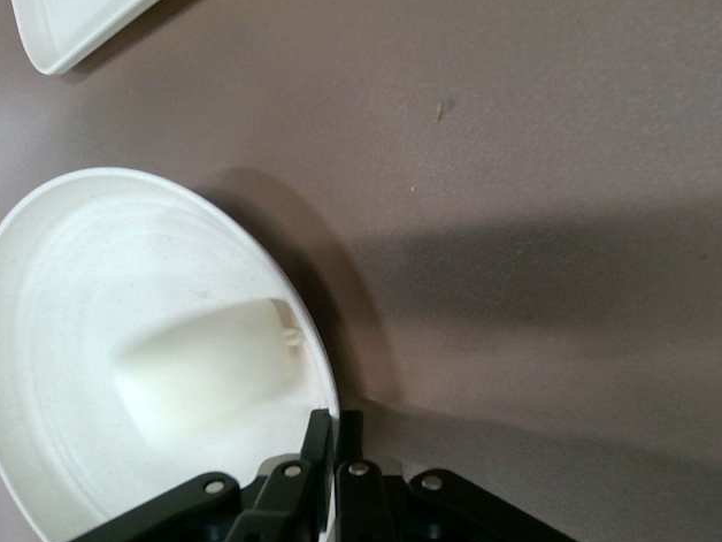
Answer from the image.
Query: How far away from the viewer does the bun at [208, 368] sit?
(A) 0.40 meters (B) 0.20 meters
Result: B
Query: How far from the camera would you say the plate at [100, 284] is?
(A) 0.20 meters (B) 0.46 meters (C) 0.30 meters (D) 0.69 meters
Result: A
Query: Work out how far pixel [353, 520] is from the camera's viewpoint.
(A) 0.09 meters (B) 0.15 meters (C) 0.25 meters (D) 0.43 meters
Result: A
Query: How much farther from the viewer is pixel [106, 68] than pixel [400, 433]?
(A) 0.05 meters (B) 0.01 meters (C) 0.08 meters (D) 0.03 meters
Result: C
